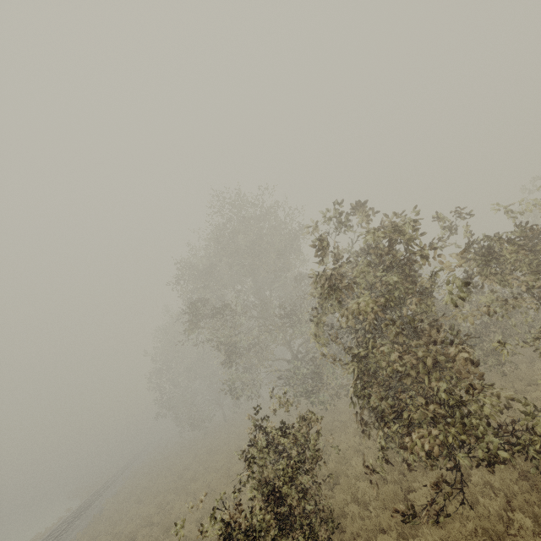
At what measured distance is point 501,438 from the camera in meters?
5.86

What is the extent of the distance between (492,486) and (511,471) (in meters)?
0.62

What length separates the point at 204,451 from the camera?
25.0 m

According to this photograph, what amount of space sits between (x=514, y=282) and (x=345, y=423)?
11282mm

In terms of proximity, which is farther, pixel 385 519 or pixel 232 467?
pixel 232 467

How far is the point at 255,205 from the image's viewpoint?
2175 centimetres

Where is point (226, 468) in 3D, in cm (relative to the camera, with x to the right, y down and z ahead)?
(-272, 1238, 1689)

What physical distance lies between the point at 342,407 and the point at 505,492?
434 inches

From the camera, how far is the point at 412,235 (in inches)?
225

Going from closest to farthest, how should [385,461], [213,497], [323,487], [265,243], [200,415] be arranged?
[385,461]
[323,487]
[213,497]
[265,243]
[200,415]

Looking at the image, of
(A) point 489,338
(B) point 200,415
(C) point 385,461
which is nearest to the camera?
(C) point 385,461

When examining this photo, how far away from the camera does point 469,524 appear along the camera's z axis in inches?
207

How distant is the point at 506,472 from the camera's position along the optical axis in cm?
635

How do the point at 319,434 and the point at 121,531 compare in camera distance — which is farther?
the point at 121,531

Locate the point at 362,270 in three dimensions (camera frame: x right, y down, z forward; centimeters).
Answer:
(218, -1, 643)

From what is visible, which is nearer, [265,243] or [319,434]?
[319,434]

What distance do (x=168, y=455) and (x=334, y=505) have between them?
31078 mm

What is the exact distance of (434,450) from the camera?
490 centimetres

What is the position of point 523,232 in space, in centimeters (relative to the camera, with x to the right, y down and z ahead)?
(584, -87, 624)

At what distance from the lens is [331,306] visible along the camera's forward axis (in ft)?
26.9

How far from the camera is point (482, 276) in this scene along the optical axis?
6.40 metres
